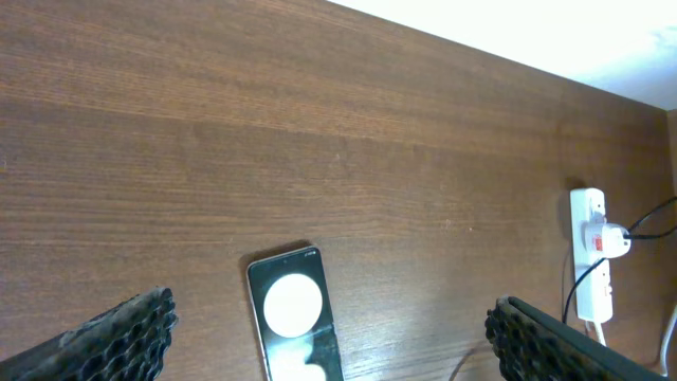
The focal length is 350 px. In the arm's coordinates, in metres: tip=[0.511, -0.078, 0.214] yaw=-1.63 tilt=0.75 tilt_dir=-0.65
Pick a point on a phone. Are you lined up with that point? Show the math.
Phone: pixel (286, 276)
Where the gripper would land if lowered straight down: (216, 263)
Offset right in the image ~ 0.061 m
Offset up in the image ~ -0.013 m
Image right, in the arm's axes = (cos(yaw), sin(yaw)) = (cos(-1.63), sin(-1.63)) = (-0.059, -0.998)
Image up, in the arm's axes = (-sin(yaw), cos(yaw)) = (0.998, -0.059)
Move = offset right * image right + offset up * image up = 0.061 * (-0.059, -0.998) + (-0.013) * (0.998, -0.059) = (-0.017, -0.060) m
New position = tip + move = (0.511, -0.078) + (-0.017, -0.060) = (0.494, -0.138) m
Length of the move = sqrt((-0.017)**2 + (-0.060)**2) = 0.062 m
Lined up (within 0.02 m)? 0.062 >= 0.02, so no
